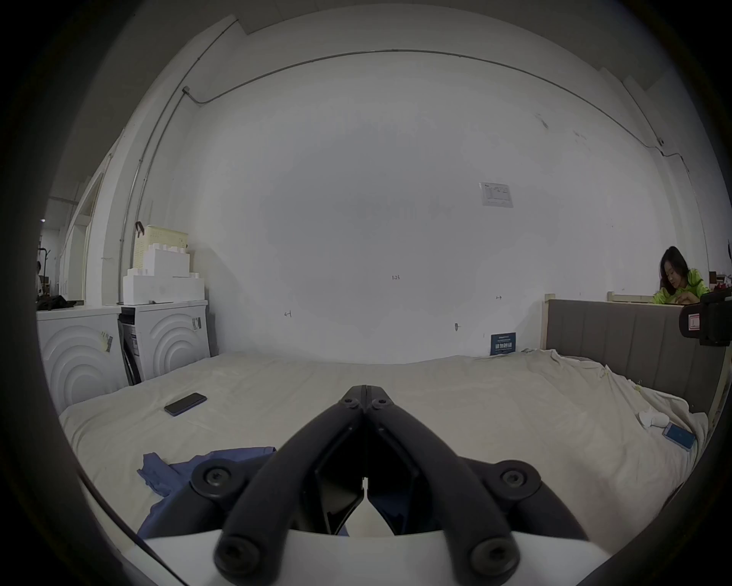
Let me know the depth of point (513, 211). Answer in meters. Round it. Around 1.10 meters
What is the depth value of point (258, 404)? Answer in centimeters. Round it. Around 61 centimeters
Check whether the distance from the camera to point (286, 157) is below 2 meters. Yes
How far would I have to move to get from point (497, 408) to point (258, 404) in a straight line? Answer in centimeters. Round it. Around 78 centimeters
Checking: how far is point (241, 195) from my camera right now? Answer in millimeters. Around 1282 millimeters
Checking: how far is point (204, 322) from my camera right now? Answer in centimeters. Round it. Around 117 centimeters
